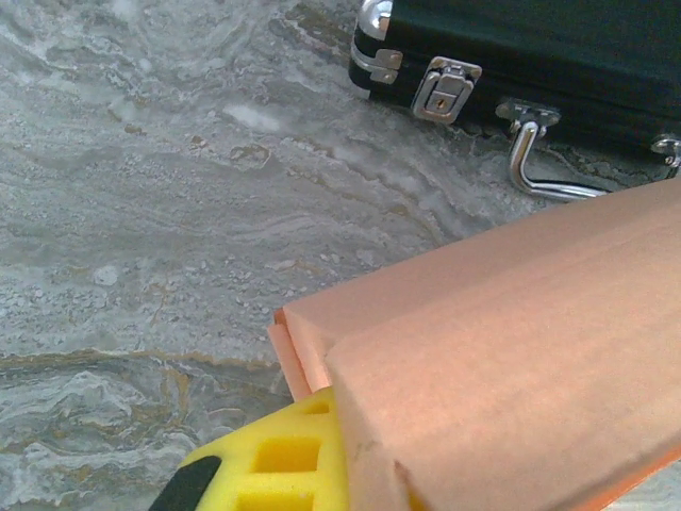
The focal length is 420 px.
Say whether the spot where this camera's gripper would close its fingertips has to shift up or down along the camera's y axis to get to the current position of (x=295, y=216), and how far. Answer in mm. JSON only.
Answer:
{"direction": "up", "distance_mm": 56}

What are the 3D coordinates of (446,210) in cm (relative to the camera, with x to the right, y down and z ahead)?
(5.6, -2.6, 23.4)

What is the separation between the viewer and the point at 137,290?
197 mm

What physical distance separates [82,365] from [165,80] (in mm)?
160

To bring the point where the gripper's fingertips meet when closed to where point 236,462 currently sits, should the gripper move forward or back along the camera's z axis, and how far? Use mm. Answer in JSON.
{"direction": "back", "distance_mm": 31}

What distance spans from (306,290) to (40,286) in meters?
0.12

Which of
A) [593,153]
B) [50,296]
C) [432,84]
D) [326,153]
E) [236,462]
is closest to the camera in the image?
[236,462]

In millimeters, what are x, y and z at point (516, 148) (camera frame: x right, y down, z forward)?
(94, -59, 228)

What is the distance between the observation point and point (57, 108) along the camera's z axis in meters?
0.22

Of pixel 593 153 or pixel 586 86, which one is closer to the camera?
pixel 586 86

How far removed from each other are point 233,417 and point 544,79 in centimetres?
22.2

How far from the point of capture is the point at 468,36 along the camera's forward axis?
0.20m

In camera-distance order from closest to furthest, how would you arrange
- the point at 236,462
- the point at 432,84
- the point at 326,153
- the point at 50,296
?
the point at 236,462
the point at 50,296
the point at 432,84
the point at 326,153

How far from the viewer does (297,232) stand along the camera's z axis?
0.22 m

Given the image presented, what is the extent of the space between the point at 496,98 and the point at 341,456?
0.699ft

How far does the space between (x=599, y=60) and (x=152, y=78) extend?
239mm

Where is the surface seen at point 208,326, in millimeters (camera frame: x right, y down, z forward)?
(-65, 33, 195)

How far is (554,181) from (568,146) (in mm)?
41

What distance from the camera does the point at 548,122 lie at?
0.23 m

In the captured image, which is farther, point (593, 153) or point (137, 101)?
point (593, 153)

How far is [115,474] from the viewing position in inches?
6.71

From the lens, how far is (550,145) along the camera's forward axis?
26.0 centimetres

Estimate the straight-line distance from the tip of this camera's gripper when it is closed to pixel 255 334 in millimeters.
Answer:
113

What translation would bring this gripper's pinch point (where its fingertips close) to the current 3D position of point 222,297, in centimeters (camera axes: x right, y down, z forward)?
(-6.0, -1.5, 10.8)

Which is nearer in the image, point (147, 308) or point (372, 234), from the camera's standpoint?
point (147, 308)

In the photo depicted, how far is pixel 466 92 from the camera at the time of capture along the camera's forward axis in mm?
216

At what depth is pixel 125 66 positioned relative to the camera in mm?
239
